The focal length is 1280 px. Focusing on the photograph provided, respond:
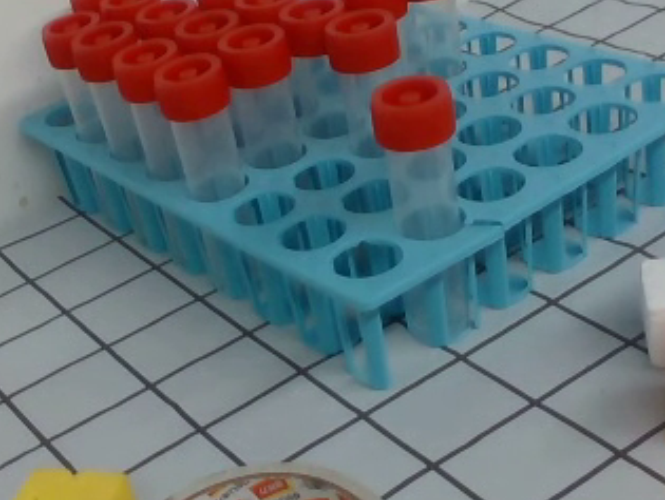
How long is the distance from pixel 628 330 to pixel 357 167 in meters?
0.126

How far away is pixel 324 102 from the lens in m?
0.567

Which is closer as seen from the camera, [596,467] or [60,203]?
[596,467]

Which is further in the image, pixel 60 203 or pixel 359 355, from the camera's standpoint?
pixel 60 203

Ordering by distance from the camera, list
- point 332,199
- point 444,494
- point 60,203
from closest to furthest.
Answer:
point 444,494
point 332,199
point 60,203

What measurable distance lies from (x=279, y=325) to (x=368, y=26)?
132 mm

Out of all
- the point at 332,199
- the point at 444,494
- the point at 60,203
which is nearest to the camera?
the point at 444,494

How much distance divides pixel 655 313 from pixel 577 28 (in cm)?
30.8

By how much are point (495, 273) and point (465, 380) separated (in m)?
0.051

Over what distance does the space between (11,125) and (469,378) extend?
280 mm

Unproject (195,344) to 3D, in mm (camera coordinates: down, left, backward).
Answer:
(40, 58, -538)

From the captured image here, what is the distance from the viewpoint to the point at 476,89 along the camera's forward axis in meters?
0.590

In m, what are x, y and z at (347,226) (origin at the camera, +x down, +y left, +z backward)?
(-0.009, -0.006, -0.504)

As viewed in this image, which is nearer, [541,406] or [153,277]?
[541,406]

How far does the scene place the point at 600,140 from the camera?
0.520m

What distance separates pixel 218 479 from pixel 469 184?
0.167 metres

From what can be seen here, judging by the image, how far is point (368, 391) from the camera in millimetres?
495

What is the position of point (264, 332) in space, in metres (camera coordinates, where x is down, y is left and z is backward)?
(0.035, 0.028, -0.540)

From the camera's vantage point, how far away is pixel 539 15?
0.768 metres

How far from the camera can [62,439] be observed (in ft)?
1.618

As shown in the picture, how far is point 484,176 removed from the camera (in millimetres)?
522

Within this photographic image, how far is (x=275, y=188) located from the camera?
0.534 meters

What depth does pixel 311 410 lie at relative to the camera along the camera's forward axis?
1.605 ft
